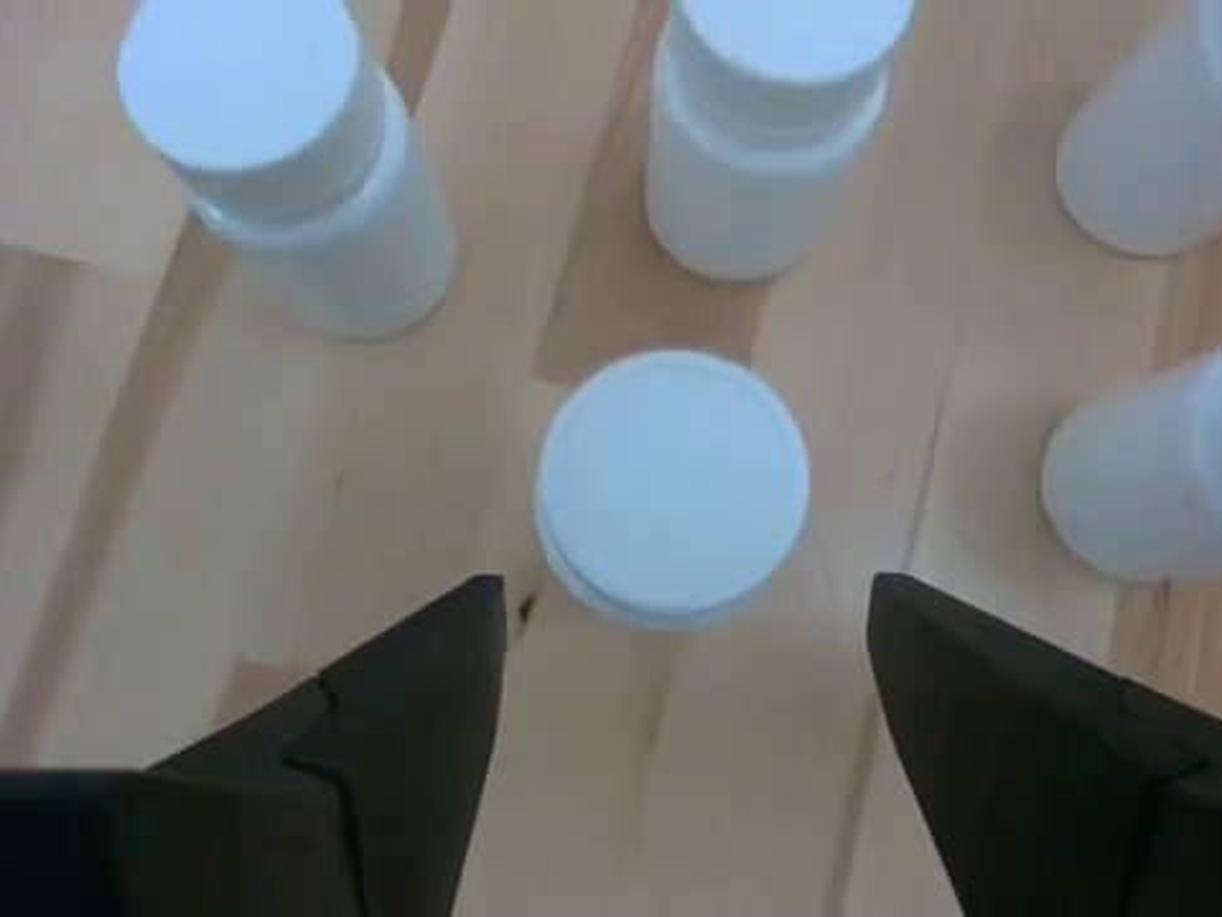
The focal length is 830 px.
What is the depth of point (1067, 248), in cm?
18.8
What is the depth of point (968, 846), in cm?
8.2
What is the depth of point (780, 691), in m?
0.171
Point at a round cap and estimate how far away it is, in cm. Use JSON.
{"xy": [673, 454], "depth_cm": 10.8}
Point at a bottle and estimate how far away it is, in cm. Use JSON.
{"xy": [260, 98], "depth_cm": 11.8}
